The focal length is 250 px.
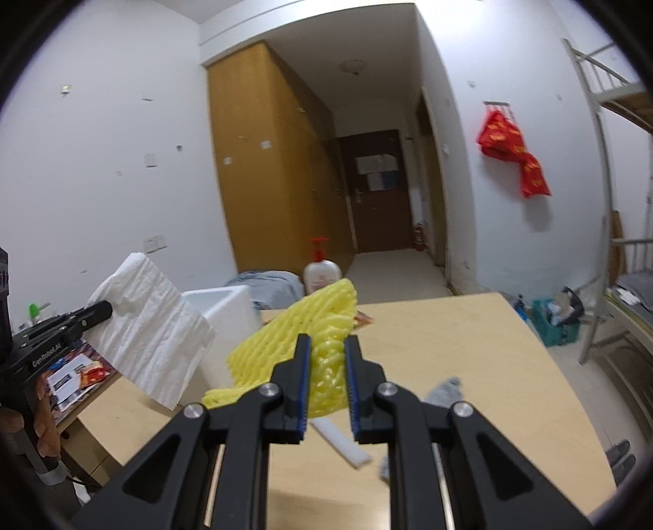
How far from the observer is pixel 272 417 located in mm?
69

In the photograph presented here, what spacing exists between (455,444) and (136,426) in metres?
0.504

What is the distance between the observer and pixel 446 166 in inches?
71.99

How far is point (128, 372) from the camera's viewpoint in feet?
0.627

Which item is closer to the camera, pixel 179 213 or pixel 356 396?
pixel 356 396

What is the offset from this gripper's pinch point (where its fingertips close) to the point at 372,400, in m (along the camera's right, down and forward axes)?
(0.014, 0.004, -0.055)

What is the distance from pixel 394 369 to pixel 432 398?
0.104m

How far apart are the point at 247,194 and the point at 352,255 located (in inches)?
94.91

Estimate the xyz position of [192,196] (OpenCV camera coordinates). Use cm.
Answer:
(-97.7, -59.2, 156.5)

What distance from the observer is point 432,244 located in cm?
309.1

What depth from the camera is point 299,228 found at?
1961 millimetres

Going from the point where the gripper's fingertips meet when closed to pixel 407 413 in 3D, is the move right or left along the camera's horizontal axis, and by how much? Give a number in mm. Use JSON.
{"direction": "right", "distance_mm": 23}

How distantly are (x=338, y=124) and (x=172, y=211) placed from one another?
3.432 metres

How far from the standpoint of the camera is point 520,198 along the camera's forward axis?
4.085 ft

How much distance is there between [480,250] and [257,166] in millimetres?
1719

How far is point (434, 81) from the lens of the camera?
1406 mm

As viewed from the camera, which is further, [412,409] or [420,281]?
[420,281]

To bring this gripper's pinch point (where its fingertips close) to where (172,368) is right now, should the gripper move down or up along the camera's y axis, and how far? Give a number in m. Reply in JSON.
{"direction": "down", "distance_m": 0.068}

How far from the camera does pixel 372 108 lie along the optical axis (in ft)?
11.433

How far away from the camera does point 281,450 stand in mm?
267

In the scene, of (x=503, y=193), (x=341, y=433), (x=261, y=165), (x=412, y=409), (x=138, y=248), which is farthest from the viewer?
(x=261, y=165)

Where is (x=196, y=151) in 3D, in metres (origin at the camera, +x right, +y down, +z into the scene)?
(-1.012, -0.978, 1.559)

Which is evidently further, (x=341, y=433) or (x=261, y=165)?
(x=261, y=165)

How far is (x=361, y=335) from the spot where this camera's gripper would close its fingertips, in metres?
0.406

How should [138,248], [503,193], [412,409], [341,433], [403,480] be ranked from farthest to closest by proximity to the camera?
1. [503,193]
2. [138,248]
3. [341,433]
4. [412,409]
5. [403,480]

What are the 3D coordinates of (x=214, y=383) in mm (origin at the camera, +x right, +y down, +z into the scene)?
(-169, 158, 325)

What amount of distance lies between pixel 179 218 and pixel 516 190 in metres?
2.275
